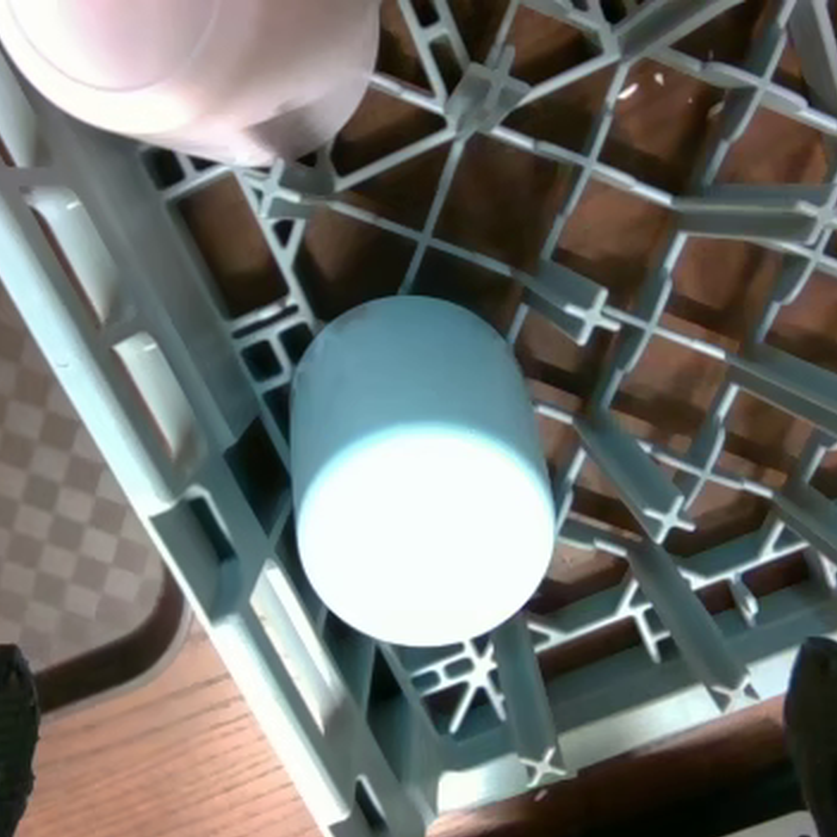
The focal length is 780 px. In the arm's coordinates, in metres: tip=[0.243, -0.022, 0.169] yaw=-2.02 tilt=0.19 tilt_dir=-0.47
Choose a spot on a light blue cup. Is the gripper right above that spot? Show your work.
Light blue cup: pixel (420, 473)
Where the gripper would land: (393, 506)
Gap right in the image ≈ 0.005 m
Gap up in the image ≈ 0.007 m
Image right, in the arm's axes = (cos(yaw), sin(yaw)) = (cos(-2.02), sin(-2.02)) = (-0.434, -0.901)
Image up, in the arm's axes = (-sin(yaw), cos(yaw)) = (0.901, -0.434)
Move = gap right × image right + gap up × image up = 0.005 × (-0.434, -0.901) + 0.007 × (0.901, -0.434) = (0.004, -0.008) m
Goal = tip + move = (0.243, -0.022) + (0.004, -0.008) = (0.247, -0.030) m
Length of the move = √(0.004² + (-0.008)²) = 0.009 m
Lined up (within 0.02 m)? 0.009 < 0.02, so yes
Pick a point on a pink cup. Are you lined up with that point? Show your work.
Pink cup: pixel (187, 58)
Where the gripper would land: (393, 506)
Gap right in the image ≈ -0.039 m
Gap up in the image ≈ 0.089 m
Image right, in the arm's axes = (cos(yaw), sin(yaw)) = (cos(-2.02), sin(-2.02)) = (-0.434, -0.901)
Image up, in the arm's axes = (-sin(yaw), cos(yaw)) = (0.901, -0.434)
Move = gap right × image right + gap up × image up = -0.039 × (-0.434, -0.901) + 0.089 × (0.901, -0.434) = (0.097, -0.003) m
Goal = tip + move = (0.243, -0.022) + (0.097, -0.003) = (0.340, -0.025) m
Length of the move = √(0.097² + (-0.003)²) = 0.097 m
Lined up (within 0.02 m)? 0.097 ≥ 0.02, so no
